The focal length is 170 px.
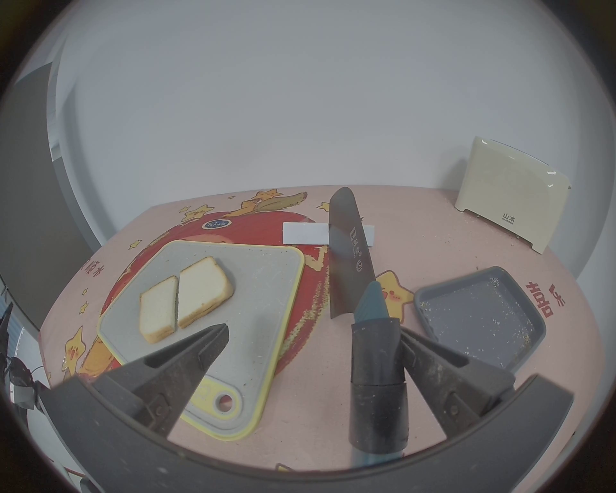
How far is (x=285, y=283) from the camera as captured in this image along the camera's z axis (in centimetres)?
16.8

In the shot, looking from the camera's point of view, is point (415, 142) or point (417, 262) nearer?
point (417, 262)

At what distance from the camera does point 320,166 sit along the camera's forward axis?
1.265ft

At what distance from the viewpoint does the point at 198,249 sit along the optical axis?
228mm

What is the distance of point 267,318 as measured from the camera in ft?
0.451

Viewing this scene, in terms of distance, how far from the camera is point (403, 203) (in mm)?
307

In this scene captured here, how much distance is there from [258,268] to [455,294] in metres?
0.218

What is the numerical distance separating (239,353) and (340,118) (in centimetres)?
44.2

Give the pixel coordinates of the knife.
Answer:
[347, 257]

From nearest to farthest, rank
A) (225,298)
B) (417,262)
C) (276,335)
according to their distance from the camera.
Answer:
(276,335), (225,298), (417,262)

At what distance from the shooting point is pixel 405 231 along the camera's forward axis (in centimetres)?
22.9

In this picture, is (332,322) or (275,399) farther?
(332,322)

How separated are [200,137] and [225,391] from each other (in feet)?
1.715

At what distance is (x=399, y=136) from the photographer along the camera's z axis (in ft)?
1.046

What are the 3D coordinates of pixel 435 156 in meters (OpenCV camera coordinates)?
(0.331, -0.233, 0.329)

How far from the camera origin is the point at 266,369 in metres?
0.103

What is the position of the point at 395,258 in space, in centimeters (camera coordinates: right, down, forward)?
(10.6, 1.5, 18.7)

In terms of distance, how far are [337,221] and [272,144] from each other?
0.991 ft
